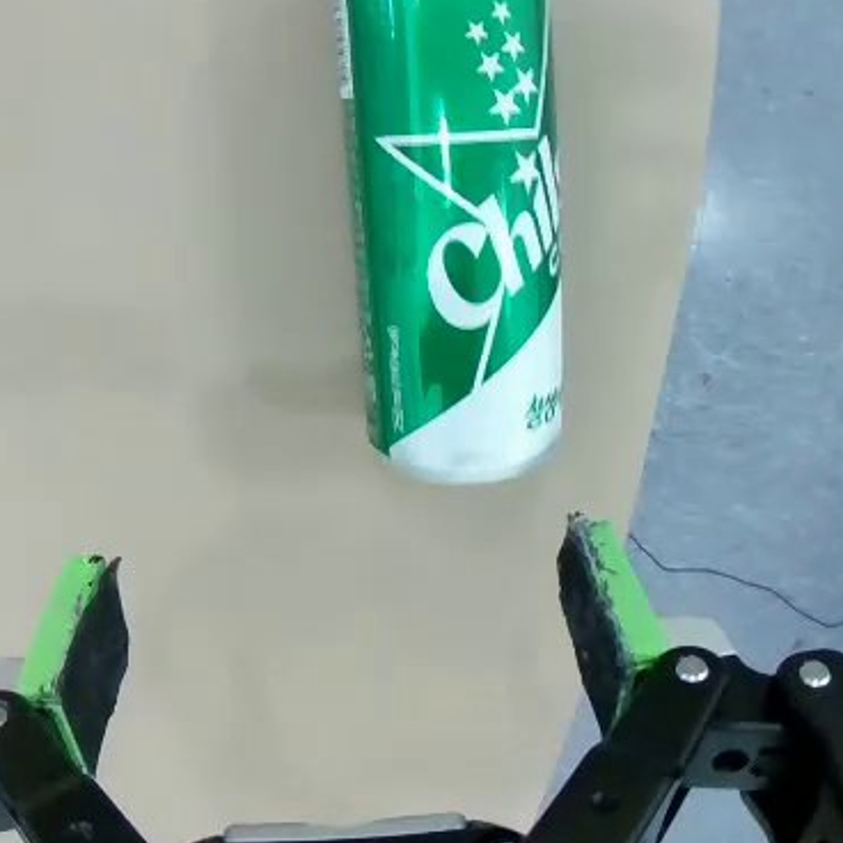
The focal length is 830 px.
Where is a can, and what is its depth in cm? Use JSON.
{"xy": [443, 53], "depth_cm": 17.7}
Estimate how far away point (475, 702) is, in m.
0.290
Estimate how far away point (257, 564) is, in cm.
26.6
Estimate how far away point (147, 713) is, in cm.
28.1
